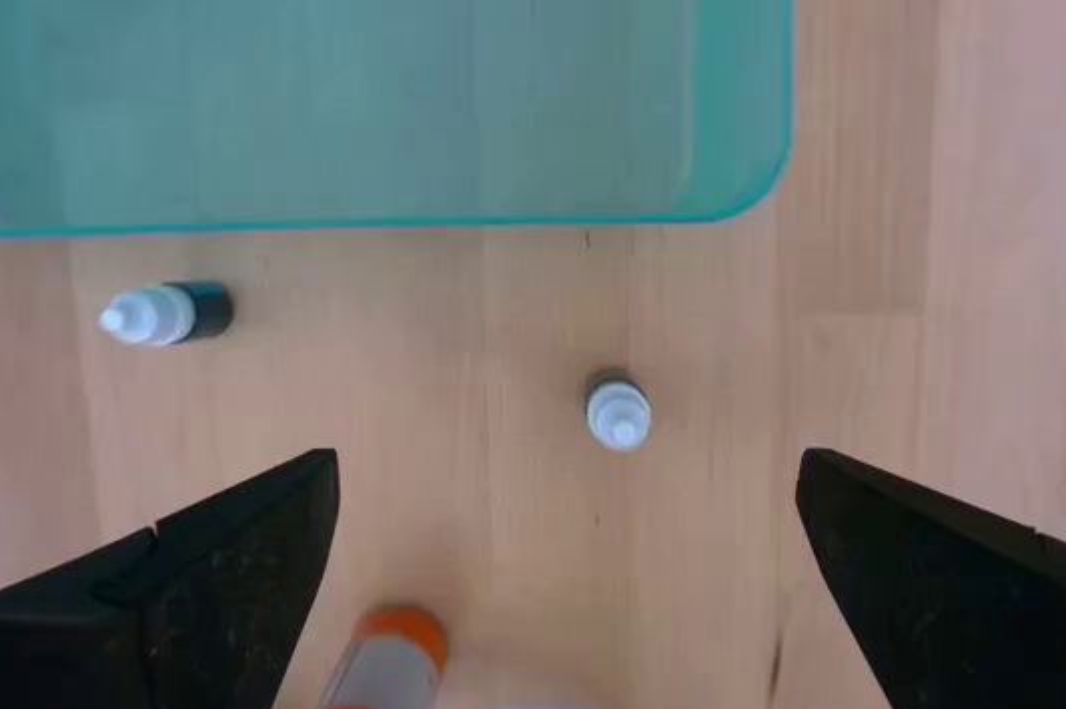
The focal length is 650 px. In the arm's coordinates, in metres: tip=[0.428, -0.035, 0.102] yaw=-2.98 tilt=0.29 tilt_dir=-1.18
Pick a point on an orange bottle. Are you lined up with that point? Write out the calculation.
Orange bottle: pixel (383, 683)
Going straight down, the gripper lands at: (570, 404)
Offset right in the image ≈ -0.054 m
Offset up in the image ≈ -0.077 m
Image right, in the arm's axes = (cos(yaw), sin(yaw)) = (cos(-2.98), sin(-2.98)) = (-0.987, -0.161)
Image up, in the arm's axes = (-sin(yaw), cos(yaw)) = (0.161, -0.987)
Move = offset right * image right + offset up * image up = -0.054 * (-0.987, -0.161) + (-0.077) * (0.161, -0.987) = (0.041, 0.085) m
Goal = tip + move = (0.428, -0.035) + (0.041, 0.085) = (0.469, 0.050) m
Length of the move = sqrt(0.041^2 + 0.085^2) = 0.094 m
Lined up (within 0.02 m)? 0.094 >= 0.02, so no
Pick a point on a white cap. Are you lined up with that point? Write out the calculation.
White cap: pixel (620, 413)
Going straight down, the gripper lands at: (570, 404)
Offset right in the image ≈ 0.013 m
Offset up in the image ≈ 0.002 m
Image right, in the arm's axes = (cos(yaw), sin(yaw)) = (cos(-2.98), sin(-2.98)) = (-0.987, -0.161)
Image up, in the arm's axes = (-sin(yaw), cos(yaw)) = (0.161, -0.987)
Move = offset right * image right + offset up * image up = 0.013 * (-0.987, -0.161) + 0.002 * (0.161, -0.987) = (-0.013, -0.004) m
Goal = tip + move = (0.428, -0.035) + (-0.013, -0.004) = (0.415, -0.039) m
Length of the move = sqrt((-0.013)^2 + (-0.004)^2) = 0.014 m
Lined up (within 0.02 m)? 0.014 < 0.02, so yes
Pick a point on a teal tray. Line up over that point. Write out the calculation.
Teal tray: pixel (81, 117)
Going straight down, the gripper lands at: (570, 404)
Offset right in the image ≈ -0.161 m
Offset up in the image ≈ 0.095 m
Image right, in the arm's axes = (cos(yaw), sin(yaw)) = (cos(-2.98), sin(-2.98)) = (-0.987, -0.161)
Image up, in the arm's axes = (-sin(yaw), cos(yaw)) = (0.161, -0.987)
Move = offset right * image right + offset up * image up = -0.161 * (-0.987, -0.161) + 0.095 * (0.161, -0.987) = (0.174, -0.068) m
Goal = tip + move = (0.428, -0.035) + (0.174, -0.068) = (0.602, -0.103) m
Length of the move = sqrt(0.174^2 + (-0.068)^2) = 0.187 m
Lined up before the move (within 0.02 m)? 0.187 >= 0.02, so no
